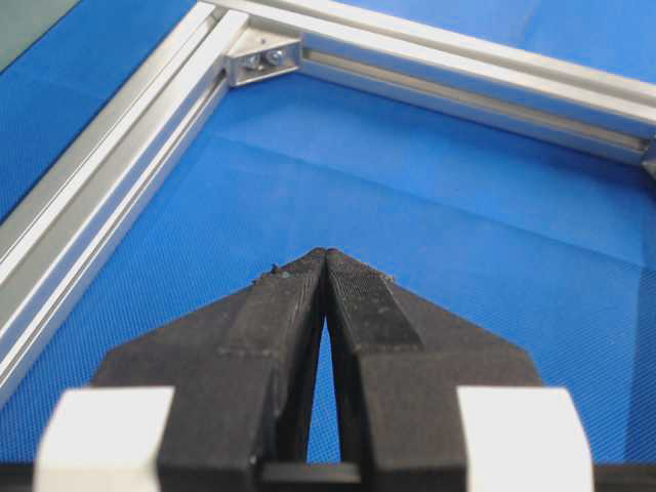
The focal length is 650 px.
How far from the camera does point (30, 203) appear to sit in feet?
0.799

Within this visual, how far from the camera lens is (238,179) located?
292 millimetres

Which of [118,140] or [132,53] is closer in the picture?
[118,140]

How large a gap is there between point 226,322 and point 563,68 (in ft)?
0.906

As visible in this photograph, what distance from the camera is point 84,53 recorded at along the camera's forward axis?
0.341 m

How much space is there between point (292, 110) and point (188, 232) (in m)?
0.090

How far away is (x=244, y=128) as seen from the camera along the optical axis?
313mm

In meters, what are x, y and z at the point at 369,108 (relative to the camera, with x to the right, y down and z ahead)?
(0.026, -0.067, 0.327)

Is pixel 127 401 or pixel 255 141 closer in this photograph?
pixel 127 401

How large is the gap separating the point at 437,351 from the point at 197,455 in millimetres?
30

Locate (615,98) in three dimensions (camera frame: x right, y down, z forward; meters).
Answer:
(0.140, -0.067, 0.305)

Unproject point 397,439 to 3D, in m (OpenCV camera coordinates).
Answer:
(0.008, 0.019, 0.064)

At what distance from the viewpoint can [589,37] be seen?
1.232 ft

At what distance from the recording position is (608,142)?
0.307m

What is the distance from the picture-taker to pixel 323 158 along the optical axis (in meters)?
0.303

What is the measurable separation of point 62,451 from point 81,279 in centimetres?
19.4

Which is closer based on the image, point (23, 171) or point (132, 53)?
point (23, 171)

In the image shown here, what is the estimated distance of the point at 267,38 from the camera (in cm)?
33.1

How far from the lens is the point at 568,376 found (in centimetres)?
24.1

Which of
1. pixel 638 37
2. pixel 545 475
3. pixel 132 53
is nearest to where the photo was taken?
pixel 545 475

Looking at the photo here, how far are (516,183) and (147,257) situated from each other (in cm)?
16.7

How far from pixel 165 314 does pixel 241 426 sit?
19.0 centimetres

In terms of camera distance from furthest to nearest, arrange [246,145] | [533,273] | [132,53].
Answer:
1. [132,53]
2. [246,145]
3. [533,273]
